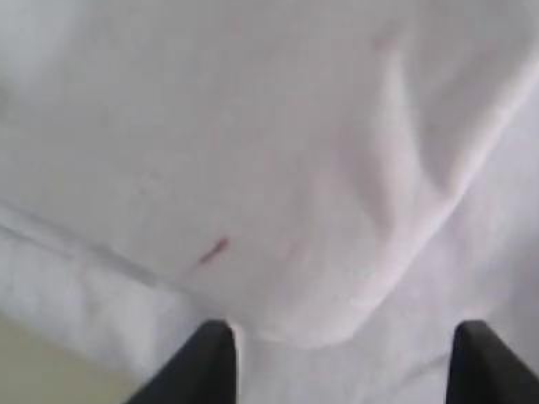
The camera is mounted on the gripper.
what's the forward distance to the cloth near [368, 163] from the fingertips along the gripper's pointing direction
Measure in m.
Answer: 0.070 m forward.
